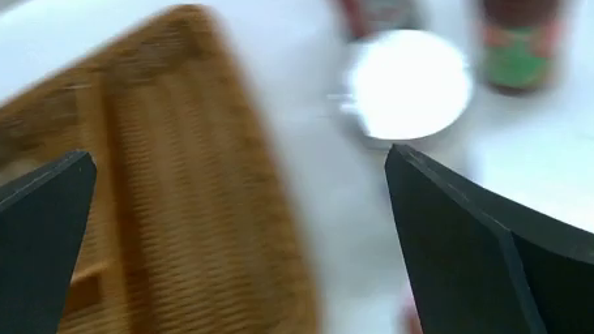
Which side would I find the brown wicker tray at <191, 307> on relative to my fingers, left or right? Answer: Left.
how much further does the gripper need to advance to be level with the brown wicker tray at <191, 307> Answer: 35 millimeters.
